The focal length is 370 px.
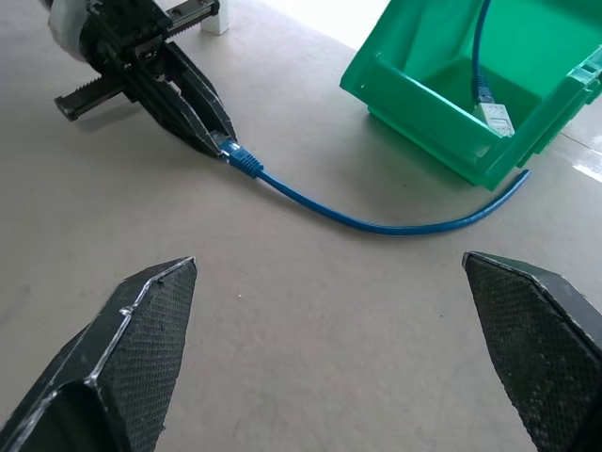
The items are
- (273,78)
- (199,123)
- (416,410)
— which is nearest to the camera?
(416,410)

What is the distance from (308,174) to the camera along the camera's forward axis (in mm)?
234

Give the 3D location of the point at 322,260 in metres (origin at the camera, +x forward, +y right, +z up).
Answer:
(0.199, 0.014, -0.018)

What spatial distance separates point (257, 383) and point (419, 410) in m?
0.071

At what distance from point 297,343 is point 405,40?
21.1 centimetres

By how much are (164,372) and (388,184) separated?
0.627 ft

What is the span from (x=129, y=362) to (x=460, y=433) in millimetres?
147

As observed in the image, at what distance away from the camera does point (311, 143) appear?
0.826 feet

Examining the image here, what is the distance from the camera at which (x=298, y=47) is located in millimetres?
323

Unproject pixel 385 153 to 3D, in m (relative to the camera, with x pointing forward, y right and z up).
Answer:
(0.254, 0.061, 0.050)

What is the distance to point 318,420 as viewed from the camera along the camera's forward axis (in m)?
0.153

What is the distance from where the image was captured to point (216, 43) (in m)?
0.312

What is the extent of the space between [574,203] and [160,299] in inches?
10.75

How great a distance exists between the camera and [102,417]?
5.7 centimetres

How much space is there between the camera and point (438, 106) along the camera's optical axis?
0.225 m

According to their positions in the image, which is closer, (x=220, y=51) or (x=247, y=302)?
(x=247, y=302)

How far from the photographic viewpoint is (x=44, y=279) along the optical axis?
0.176 metres

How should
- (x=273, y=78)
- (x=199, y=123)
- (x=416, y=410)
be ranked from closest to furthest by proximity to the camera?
(x=416, y=410) < (x=199, y=123) < (x=273, y=78)

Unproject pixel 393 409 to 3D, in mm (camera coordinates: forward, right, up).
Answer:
(158, 42, -78)

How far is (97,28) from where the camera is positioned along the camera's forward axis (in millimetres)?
209

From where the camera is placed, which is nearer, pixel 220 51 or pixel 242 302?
pixel 242 302

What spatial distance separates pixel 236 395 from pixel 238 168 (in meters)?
0.131
